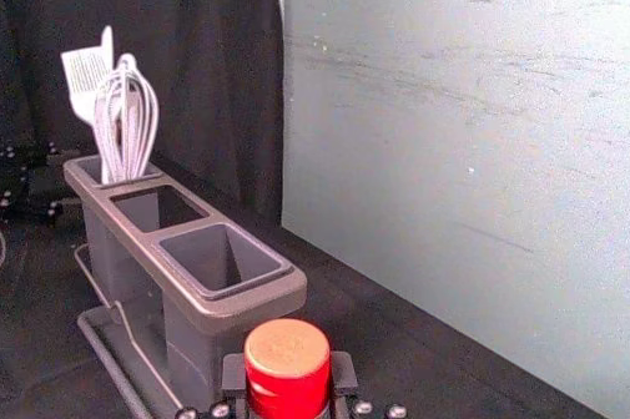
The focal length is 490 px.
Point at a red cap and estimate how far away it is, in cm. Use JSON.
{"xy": [286, 352], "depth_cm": 14.4}
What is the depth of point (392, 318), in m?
0.465
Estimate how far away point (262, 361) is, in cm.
14.1
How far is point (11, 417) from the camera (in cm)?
36.0
